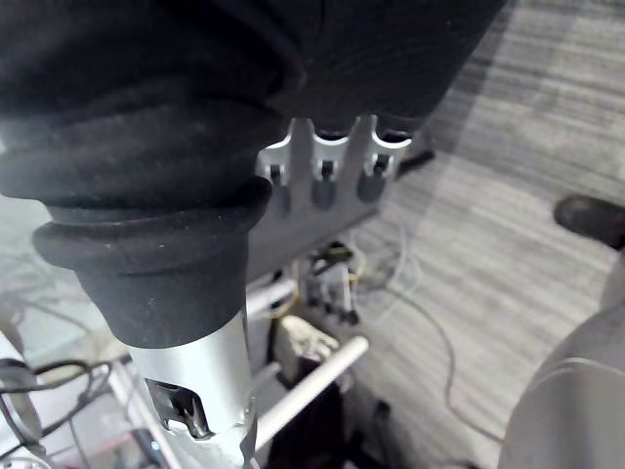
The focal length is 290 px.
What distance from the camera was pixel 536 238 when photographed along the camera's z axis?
572mm

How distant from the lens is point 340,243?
92.9 centimetres

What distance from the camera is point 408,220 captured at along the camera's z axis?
2.473ft

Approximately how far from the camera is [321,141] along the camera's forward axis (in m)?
0.139

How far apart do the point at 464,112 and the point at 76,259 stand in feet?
2.252

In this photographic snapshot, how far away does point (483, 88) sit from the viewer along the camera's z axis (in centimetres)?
53.8

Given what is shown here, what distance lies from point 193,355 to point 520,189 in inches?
26.62

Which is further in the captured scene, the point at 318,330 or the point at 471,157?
the point at 318,330

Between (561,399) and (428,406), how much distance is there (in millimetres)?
888

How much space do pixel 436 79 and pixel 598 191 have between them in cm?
61.8

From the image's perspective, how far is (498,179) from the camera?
1.896ft

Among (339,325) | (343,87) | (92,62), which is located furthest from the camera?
(339,325)

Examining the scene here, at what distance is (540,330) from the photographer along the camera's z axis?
0.630 m

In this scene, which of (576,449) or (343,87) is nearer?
(343,87)

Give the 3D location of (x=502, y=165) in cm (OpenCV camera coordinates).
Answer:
(38.9, -15.2, 56.6)

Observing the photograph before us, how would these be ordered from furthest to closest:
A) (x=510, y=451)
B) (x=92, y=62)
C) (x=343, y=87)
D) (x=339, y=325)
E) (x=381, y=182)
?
(x=339, y=325), (x=510, y=451), (x=381, y=182), (x=343, y=87), (x=92, y=62)

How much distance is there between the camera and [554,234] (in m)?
0.549

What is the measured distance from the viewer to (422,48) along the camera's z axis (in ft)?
0.213

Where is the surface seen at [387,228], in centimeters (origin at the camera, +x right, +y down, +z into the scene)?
(23.6, -4.5, 81.1)

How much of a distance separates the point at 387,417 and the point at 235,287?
1310mm

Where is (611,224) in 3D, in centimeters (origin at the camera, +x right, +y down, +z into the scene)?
(50.5, -3.2, 46.5)

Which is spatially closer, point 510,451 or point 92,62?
point 92,62

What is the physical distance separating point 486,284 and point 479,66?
454mm
